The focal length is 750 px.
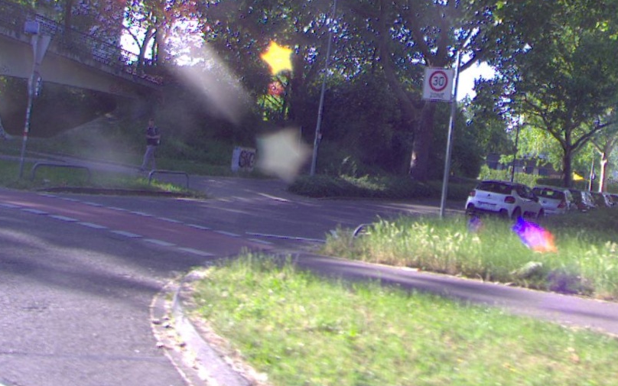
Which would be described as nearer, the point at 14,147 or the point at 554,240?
the point at 554,240

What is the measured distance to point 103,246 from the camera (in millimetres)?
9667

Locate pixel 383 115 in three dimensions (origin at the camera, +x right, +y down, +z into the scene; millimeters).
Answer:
(4696, -4698, 46751)

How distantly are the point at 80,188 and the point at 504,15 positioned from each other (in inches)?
491

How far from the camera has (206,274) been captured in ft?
25.9

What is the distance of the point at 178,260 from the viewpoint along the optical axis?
9.40 m

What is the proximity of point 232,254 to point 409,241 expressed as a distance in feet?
8.53

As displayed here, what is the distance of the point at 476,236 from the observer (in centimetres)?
1068

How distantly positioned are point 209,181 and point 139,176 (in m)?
4.41

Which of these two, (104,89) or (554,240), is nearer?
(554,240)

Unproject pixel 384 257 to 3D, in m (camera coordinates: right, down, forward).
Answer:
(1.12, 0.92, 11.11)

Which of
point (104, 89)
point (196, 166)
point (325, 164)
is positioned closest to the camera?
point (196, 166)

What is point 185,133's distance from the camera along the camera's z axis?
36644mm

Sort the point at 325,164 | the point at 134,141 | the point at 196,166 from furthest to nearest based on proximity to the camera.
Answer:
the point at 325,164
the point at 134,141
the point at 196,166

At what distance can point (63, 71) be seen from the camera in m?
35.3

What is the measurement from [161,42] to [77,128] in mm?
10335

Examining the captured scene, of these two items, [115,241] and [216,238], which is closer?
[115,241]

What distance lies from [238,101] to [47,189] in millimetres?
21879

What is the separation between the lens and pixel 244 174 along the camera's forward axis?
30567 mm

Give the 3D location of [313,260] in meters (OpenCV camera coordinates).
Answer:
(0.08, 0.92, 10.82)

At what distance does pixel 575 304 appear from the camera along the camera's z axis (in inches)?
338

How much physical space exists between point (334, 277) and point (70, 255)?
3028 mm

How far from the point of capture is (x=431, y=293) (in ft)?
26.4
